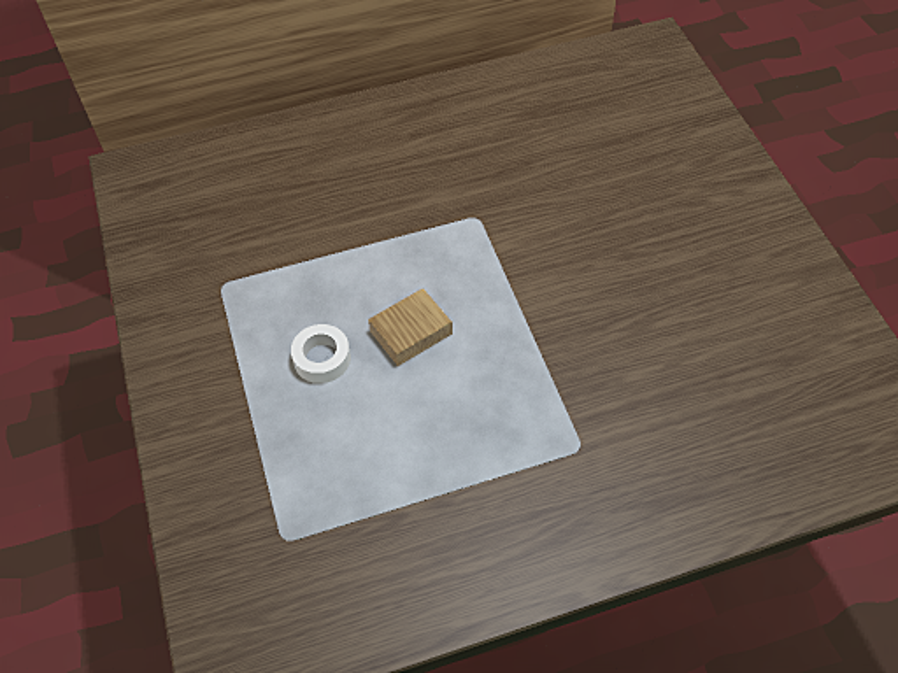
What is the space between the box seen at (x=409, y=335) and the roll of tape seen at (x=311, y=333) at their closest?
27 mm
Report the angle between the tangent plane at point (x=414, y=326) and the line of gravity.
90 degrees
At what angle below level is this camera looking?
57 degrees
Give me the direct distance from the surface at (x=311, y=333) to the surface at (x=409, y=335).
94 mm
